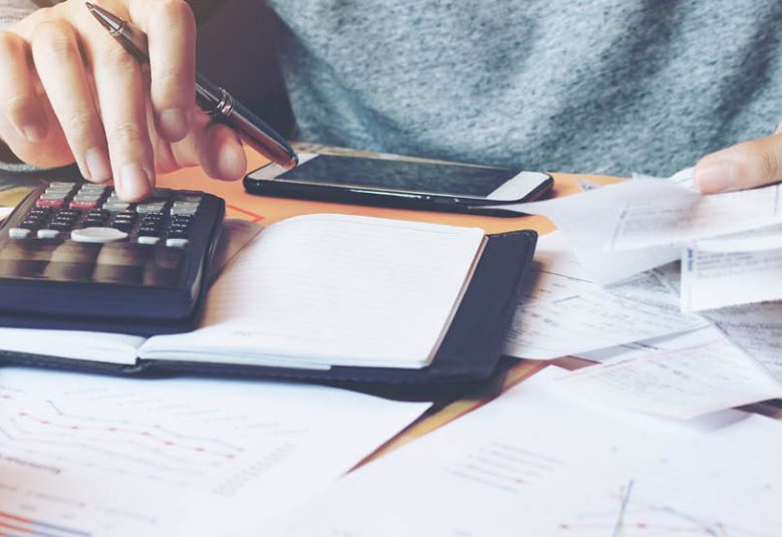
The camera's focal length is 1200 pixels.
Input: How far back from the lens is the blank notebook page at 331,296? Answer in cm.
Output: I'd estimate 41.2 centimetres.
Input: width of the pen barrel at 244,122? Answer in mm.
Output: About 10 millimetres, judging by the image.
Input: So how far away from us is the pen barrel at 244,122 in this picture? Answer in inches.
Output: 20.3 inches from the camera.
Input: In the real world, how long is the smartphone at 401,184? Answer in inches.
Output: Around 5.4 inches long.
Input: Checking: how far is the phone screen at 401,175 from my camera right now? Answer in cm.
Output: Looks like 56.2 centimetres.
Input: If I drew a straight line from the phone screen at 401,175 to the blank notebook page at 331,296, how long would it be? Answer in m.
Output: My estimate is 0.160 metres.
